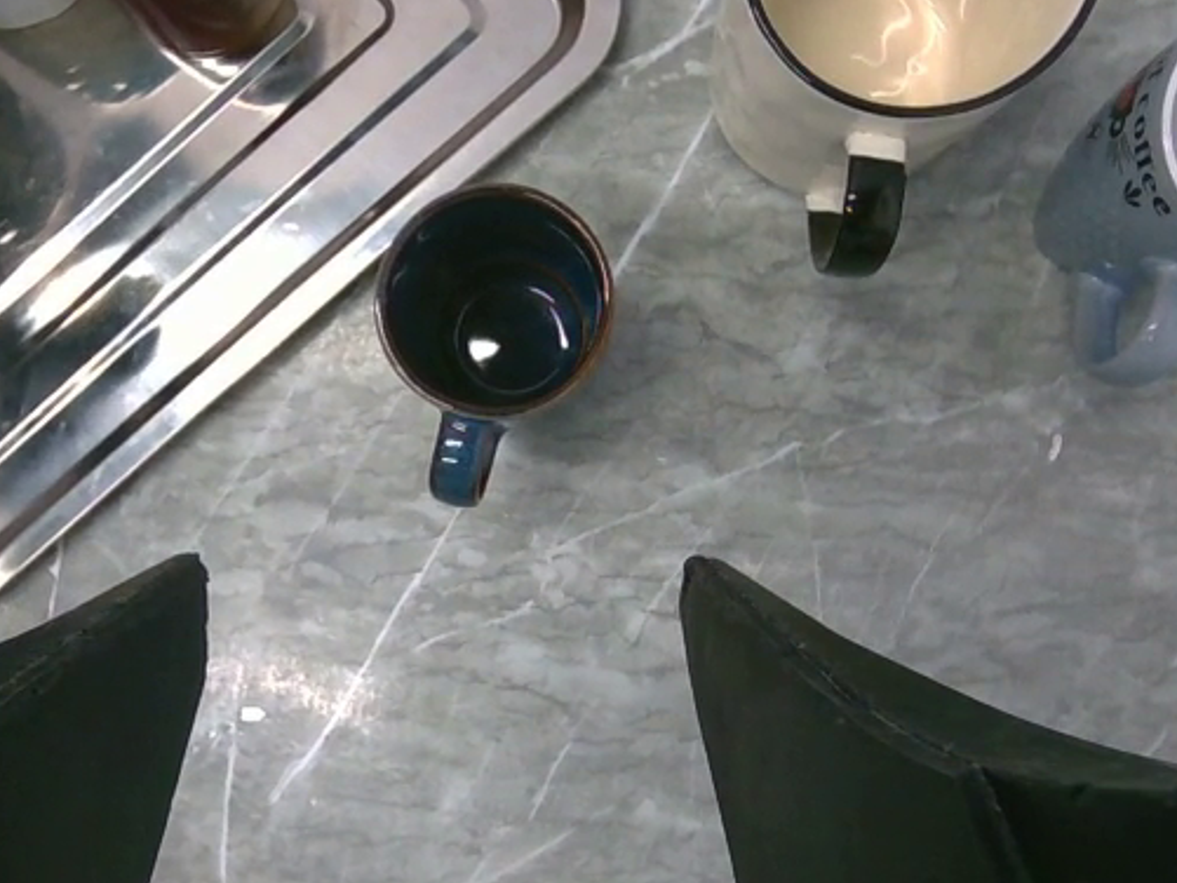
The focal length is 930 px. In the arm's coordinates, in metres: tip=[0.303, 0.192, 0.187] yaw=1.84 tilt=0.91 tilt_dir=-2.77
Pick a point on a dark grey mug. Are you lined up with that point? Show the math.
Dark grey mug: at (1124, 217)
Going straight down, the gripper lands at: (533, 530)
Offset right in the image ≈ 0.163 m
Offset up in the image ≈ 0.086 m
Image right, in the arm's axes = (cos(yaw), sin(yaw)) = (cos(1.84), sin(1.84)) = (-0.266, 0.964)
Image up, in the arm's axes = (-sin(yaw), cos(yaw)) = (-0.964, -0.266)
Move = offset right * image right + offset up * image up = 0.163 * (-0.266, 0.964) + 0.086 * (-0.964, -0.266) = (-0.126, 0.134) m
Target = tip + move = (0.303, 0.192) + (-0.126, 0.134) = (0.177, 0.326) m
Length of the move = sqrt((-0.126)^2 + 0.134^2) = 0.184 m
Lined up (within 0.02 m)? 0.184 >= 0.02, so no
